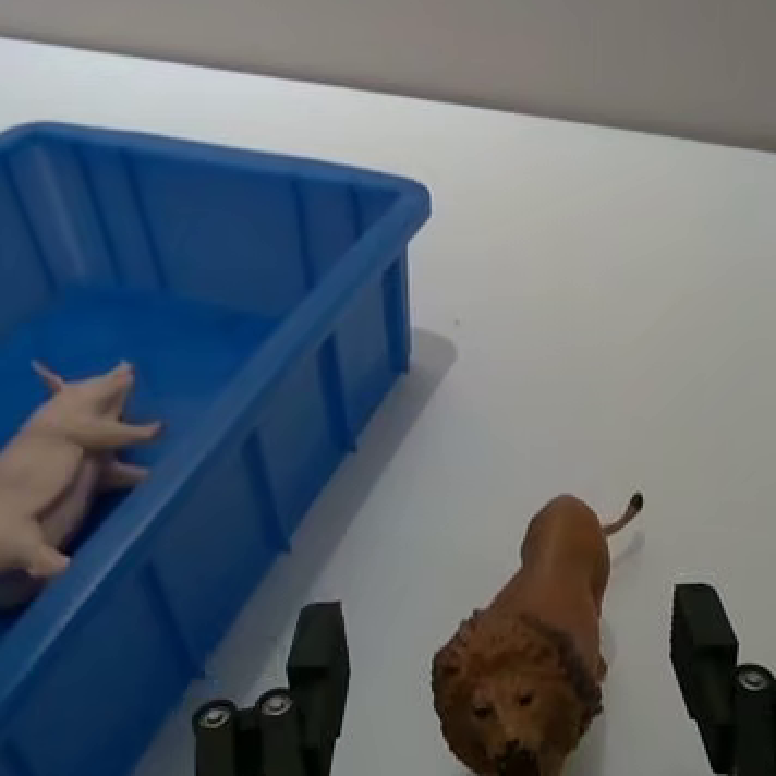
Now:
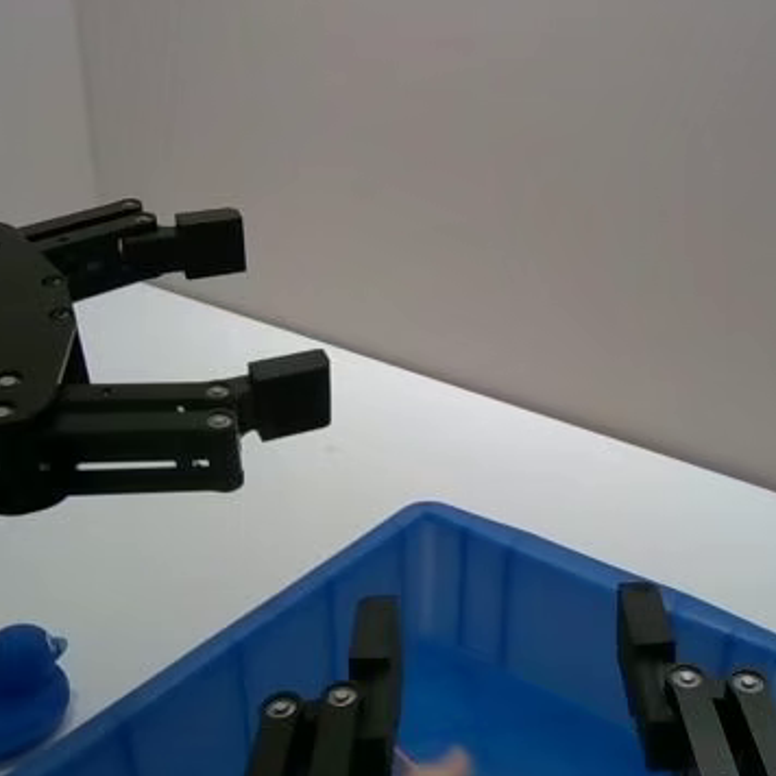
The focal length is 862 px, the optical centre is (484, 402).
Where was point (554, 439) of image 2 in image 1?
[237, 87]
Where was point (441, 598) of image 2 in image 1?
[83, 231]
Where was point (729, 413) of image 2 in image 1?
[411, 24]
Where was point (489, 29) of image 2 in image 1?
out of view
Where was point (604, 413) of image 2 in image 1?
[290, 53]
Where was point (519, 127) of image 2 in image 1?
out of view
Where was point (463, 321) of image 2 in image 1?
out of view
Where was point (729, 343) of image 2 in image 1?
out of view
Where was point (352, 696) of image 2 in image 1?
on the gripper
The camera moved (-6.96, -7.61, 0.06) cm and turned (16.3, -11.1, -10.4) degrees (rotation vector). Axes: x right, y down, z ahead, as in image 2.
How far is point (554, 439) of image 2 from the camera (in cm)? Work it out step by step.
Match in image 1: (237, 87)
Lens distortion: small
With the camera's turn undone = (237, 87) rotated by (-16.3, 11.1, 10.4) degrees = (454, 329)
Shift in y = 329 - 439 = -110 px
Pixels from centre = 329 - 402 = -73 px
Depth = (focal length * move down - pixels from centre * move ahead) / shift = (862 * (-7.61) - (-73) * 0.06) / (-110) = (-6559.82 - (-4.38)) / (-110) = -6555.44 / (-110) = 59.6 cm
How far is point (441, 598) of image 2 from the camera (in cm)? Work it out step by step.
Match in image 1: (83, 231)
Lens distortion: small
With the camera's turn undone = (83, 231) rotated by (-16.3, 11.1, 10.4) degrees = (291, 432)
Shift in y = 432 - 598 = -166 px
Pixels from centre = 432 - 402 = 30 px
Depth = (focal length * move down - pixels from centre * move ahead) / shift = (862 * (-7.61) - 30 * 0.06) / (-166) = (-6559.82 - 1.8) / (-166) = -6561.62 / (-166) = 39.5 cm
